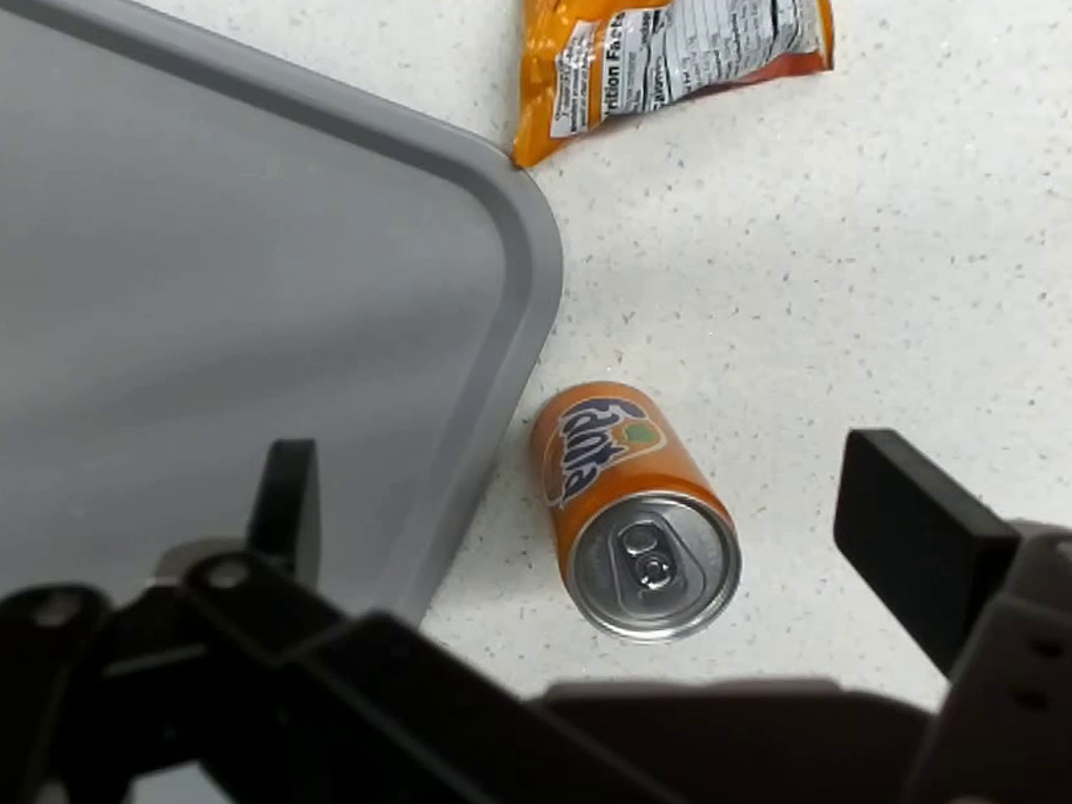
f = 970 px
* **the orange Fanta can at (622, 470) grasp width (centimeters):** 5
